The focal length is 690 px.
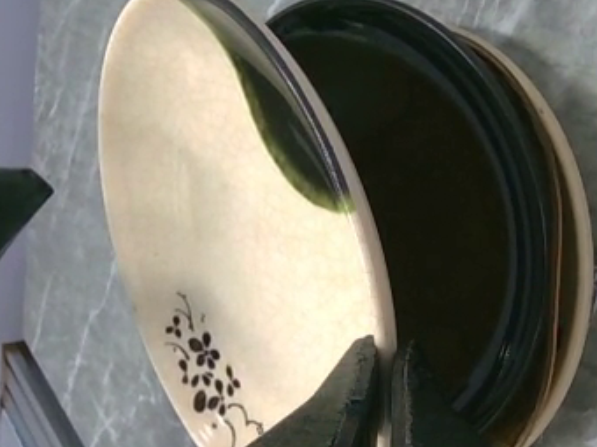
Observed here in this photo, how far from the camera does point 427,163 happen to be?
0.18m

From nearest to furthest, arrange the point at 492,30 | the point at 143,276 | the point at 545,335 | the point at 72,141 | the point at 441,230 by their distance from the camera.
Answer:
the point at 545,335 < the point at 441,230 < the point at 492,30 < the point at 143,276 < the point at 72,141

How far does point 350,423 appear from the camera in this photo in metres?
0.10

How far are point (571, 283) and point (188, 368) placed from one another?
0.458 ft

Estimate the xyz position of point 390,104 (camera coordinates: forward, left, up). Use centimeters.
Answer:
(19.1, -2.6, 3.3)

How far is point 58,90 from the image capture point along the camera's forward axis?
543mm

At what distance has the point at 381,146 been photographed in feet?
0.64

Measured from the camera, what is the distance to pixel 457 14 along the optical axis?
223mm

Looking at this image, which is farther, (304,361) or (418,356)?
(304,361)

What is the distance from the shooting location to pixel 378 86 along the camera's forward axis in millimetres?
193

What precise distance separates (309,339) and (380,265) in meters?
0.07

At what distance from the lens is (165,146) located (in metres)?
0.23

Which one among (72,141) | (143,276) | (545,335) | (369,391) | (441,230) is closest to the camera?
(369,391)

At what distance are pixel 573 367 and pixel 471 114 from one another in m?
0.07

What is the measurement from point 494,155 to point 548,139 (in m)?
0.01

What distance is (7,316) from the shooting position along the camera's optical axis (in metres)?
0.70

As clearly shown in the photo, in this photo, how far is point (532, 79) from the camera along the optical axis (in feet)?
0.65

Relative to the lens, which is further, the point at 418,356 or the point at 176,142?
the point at 176,142

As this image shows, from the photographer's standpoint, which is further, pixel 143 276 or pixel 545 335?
pixel 143 276

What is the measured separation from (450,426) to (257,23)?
96mm

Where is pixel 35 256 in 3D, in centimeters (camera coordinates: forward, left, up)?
(62.5, 21.9, -3.0)

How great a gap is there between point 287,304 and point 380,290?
69 millimetres

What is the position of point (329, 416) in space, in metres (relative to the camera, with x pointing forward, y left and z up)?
(0.098, -0.004, -0.028)
